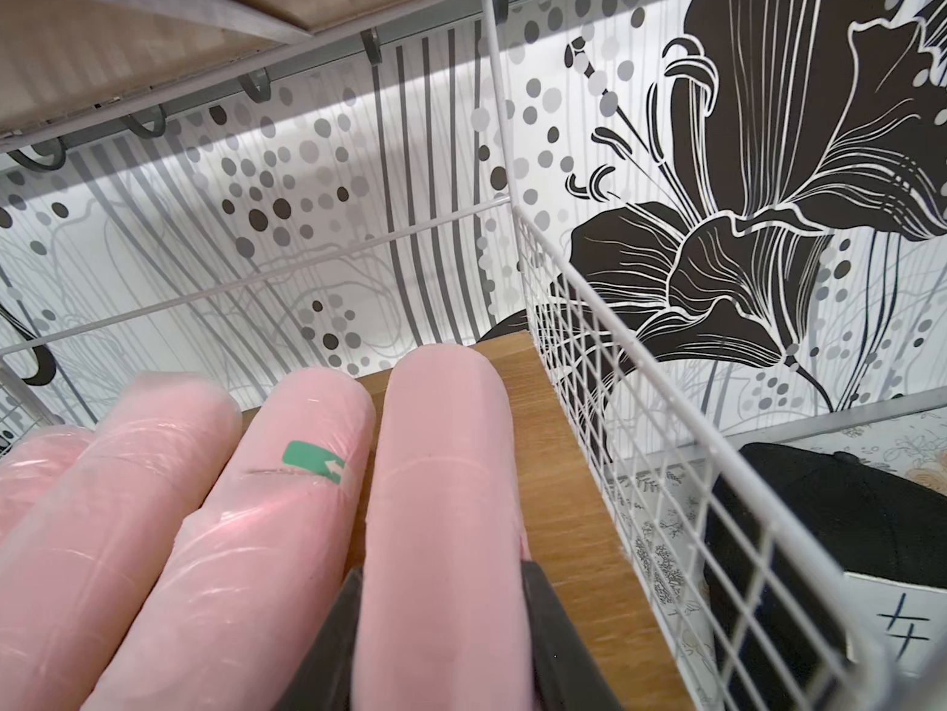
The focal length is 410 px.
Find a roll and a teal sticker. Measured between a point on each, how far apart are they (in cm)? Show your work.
Roll: pixel (239, 603), depth ≈ 10.8 cm
Teal sticker: pixel (304, 456), depth ≈ 14.3 cm
Gap across the image ≈ 2.8 cm
Depth gap = 14.3 - 10.8 = 3.5 cm
Distance = sqrt(gap across the image^2 + depth gap^2) = sqrt(2.8^2 + 3.5^2) = 4.5 cm
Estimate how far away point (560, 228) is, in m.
0.329
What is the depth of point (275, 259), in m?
0.332
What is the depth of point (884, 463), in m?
0.368
